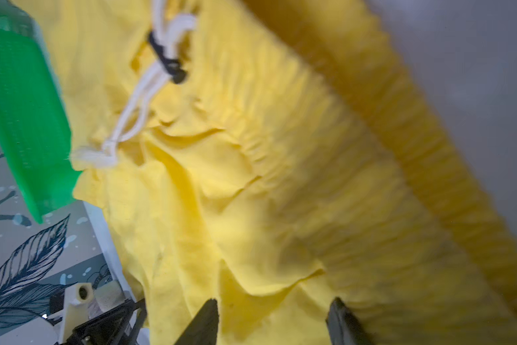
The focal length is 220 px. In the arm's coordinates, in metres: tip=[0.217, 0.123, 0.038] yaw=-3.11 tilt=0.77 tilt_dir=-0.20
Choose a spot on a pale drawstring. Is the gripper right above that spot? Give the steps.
Pale drawstring: at (155, 83)
Spot straight below the gripper: (298, 286)
Error right in the picture ≈ -0.086 m
Error up in the picture ≈ 0.090 m
Picture right, in the arm's axes = (cos(yaw), sin(yaw)) = (cos(-3.11), sin(-3.11)) = (-1.000, -0.032)
Picture up, in the arm's axes = (-sin(yaw), cos(yaw)) = (0.032, -1.000)
Move = error right · picture right + error up · picture up = -0.086 · (-1.000, -0.032) + 0.090 · (0.032, -1.000) = (0.089, -0.087) m
New position = tip + move = (0.217, 0.123) + (0.089, -0.087) = (0.306, 0.036) m
Distance to move = √(0.089² + (-0.087)²) = 0.124 m
Lined up (within 0.02 m)? 0.124 ≥ 0.02, so no
